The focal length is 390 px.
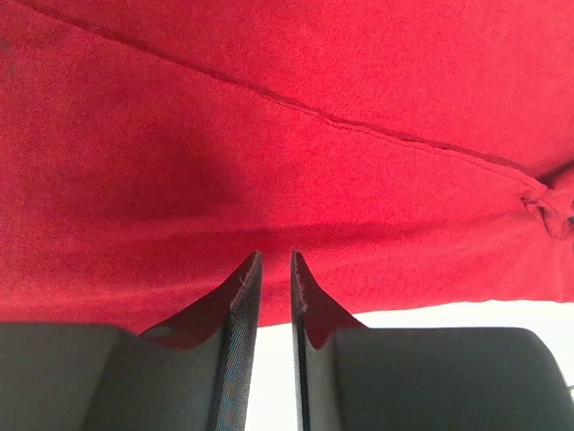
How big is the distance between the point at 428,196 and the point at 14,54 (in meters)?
0.196

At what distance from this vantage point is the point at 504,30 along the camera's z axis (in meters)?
0.197

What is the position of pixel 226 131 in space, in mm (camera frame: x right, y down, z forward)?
(-23, -32, 149)

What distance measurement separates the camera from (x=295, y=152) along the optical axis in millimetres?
168

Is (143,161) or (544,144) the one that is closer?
(143,161)

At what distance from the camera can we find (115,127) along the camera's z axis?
12.9 centimetres

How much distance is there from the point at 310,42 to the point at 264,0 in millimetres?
25

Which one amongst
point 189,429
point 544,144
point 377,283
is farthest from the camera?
point 544,144

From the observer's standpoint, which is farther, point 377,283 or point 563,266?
point 563,266

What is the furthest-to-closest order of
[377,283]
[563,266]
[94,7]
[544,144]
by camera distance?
[563,266]
[544,144]
[377,283]
[94,7]

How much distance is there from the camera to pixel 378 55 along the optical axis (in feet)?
0.553

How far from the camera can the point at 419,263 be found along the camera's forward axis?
239 millimetres

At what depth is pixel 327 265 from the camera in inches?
7.88

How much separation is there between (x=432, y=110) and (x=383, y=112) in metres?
0.034

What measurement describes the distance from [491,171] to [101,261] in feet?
0.738

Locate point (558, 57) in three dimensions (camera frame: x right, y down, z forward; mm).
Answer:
(161, -94, 225)

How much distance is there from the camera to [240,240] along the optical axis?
6.70 inches

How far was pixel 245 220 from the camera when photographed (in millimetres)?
169

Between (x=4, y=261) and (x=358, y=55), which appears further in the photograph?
(x=358, y=55)

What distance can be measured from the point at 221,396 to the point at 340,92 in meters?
0.137

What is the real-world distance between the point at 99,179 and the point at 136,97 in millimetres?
31

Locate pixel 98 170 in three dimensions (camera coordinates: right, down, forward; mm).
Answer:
(-64, -15, 131)

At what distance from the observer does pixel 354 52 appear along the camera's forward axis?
0.532 feet
